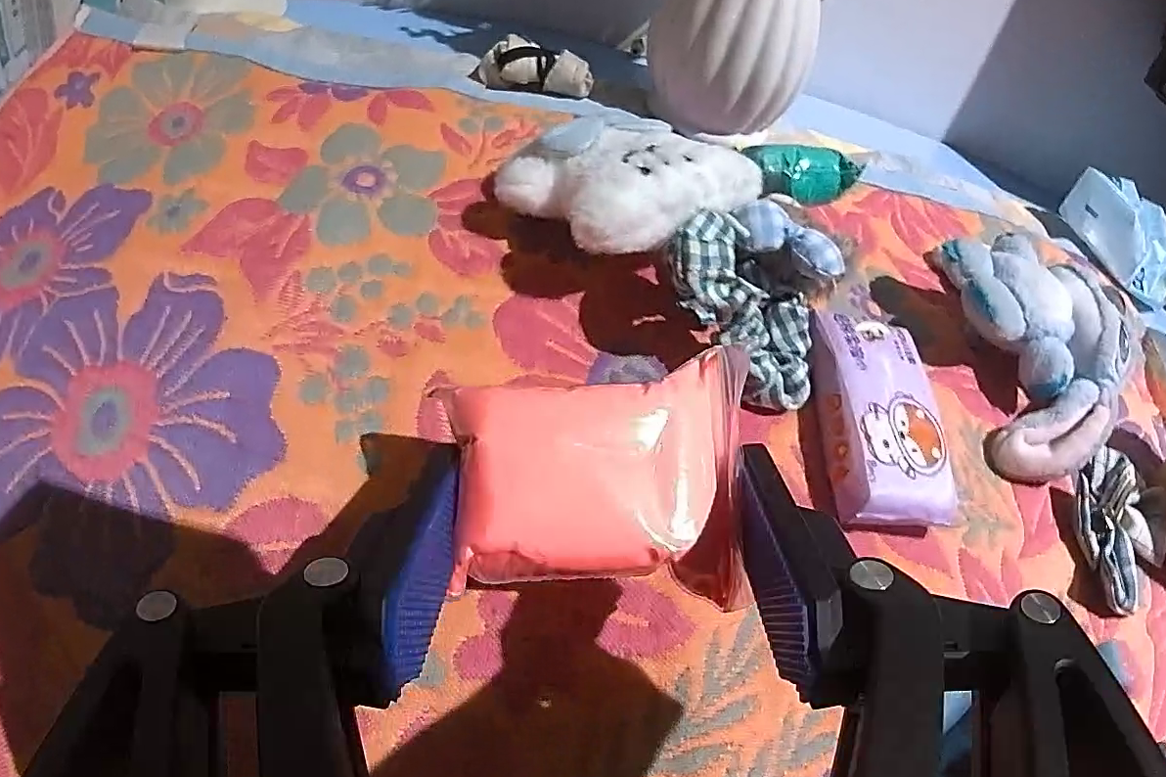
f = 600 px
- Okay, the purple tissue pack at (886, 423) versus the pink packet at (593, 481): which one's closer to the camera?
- the pink packet
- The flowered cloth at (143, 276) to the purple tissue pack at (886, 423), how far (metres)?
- ~0.252 metres
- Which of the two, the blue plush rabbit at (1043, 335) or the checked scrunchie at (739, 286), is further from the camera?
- the blue plush rabbit
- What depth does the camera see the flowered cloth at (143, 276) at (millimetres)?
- ~166 millimetres
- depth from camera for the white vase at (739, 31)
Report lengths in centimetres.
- ~26.6 centimetres
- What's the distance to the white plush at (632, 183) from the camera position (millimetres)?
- ~182 millimetres
